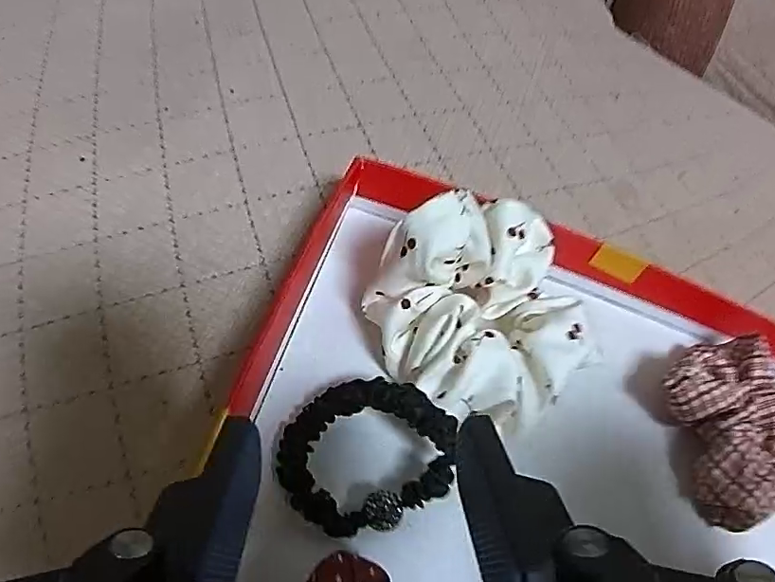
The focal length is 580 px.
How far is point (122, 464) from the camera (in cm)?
18.0
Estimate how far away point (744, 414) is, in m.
0.20
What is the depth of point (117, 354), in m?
0.20
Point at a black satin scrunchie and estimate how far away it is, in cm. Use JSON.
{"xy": [404, 402], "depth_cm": 18.5}
